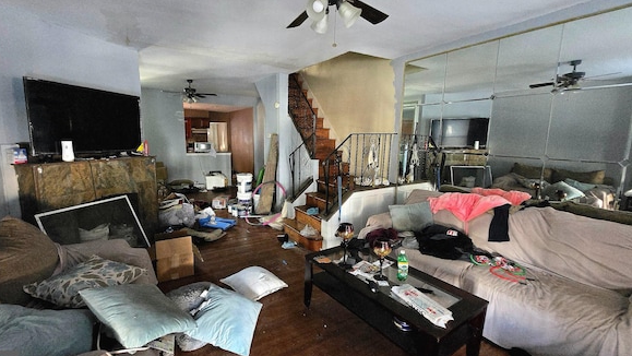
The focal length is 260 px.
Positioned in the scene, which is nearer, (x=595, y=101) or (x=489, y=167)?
(x=595, y=101)

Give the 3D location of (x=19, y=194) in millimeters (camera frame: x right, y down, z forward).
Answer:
(-2804, 158, 2327)

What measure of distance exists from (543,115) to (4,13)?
5055mm

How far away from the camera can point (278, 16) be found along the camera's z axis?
2.43 meters

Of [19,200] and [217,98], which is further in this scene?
[217,98]

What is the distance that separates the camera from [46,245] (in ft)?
5.40

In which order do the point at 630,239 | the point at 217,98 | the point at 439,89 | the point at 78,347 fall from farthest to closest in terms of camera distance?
the point at 217,98 → the point at 439,89 → the point at 630,239 → the point at 78,347

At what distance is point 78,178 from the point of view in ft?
8.41

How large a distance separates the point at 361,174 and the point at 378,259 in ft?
6.59

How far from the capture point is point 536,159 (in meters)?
2.71

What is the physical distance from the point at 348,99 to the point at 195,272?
4.23m

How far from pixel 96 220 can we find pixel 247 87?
166 inches

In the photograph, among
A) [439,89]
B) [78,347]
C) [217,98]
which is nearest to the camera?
[78,347]

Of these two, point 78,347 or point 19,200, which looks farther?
point 19,200

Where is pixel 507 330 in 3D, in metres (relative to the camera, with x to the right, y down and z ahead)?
(1.33, 1.07, 1.91)

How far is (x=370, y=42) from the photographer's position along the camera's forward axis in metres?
3.15

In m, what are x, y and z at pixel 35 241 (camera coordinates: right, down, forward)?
(-1.79, 0.41, 1.58)

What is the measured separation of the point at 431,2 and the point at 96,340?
3.22 metres

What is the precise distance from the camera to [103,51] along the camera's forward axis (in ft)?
9.99

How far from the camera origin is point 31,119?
7.35 feet

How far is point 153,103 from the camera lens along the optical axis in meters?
6.17

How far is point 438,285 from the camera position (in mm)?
1918

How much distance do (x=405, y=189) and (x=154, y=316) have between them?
3.47 m
